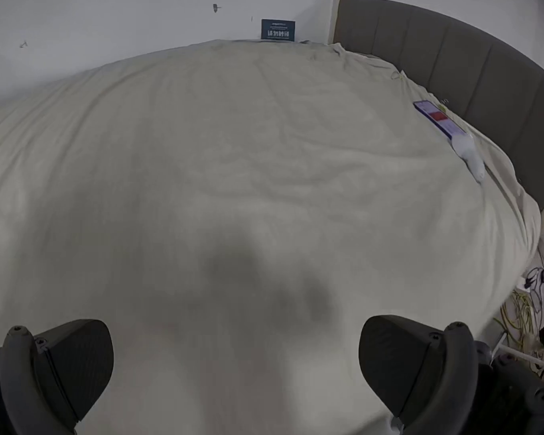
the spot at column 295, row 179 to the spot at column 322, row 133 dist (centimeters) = 12
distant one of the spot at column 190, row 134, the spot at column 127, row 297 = spot at column 190, row 134
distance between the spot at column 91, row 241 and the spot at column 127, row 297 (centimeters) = 8
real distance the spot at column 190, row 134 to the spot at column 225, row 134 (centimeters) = 5
